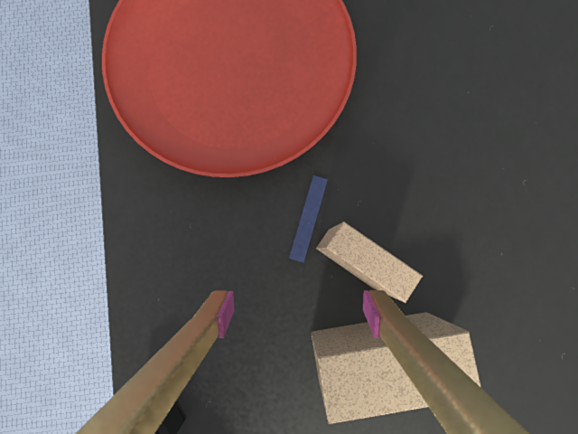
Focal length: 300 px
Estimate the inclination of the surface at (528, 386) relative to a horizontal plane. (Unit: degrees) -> 0
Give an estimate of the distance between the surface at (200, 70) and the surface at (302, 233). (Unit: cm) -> 18.7
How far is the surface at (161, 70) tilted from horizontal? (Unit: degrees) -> 0
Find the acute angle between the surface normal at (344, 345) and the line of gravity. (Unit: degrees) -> 90
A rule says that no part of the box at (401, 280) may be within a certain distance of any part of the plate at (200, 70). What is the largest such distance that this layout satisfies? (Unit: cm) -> 6.7
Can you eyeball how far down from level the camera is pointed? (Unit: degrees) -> 84
